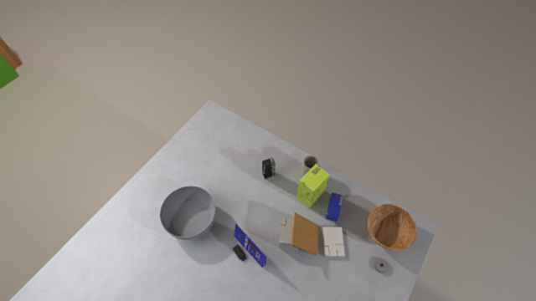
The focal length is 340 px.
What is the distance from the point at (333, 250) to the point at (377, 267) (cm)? 12.8 centimetres
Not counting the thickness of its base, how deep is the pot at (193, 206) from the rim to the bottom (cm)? 6.2 centimetres
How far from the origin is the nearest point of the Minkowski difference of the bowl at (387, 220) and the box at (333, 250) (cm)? 7.5 centimetres
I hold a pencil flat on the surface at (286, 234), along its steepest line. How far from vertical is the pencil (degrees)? 90 deg
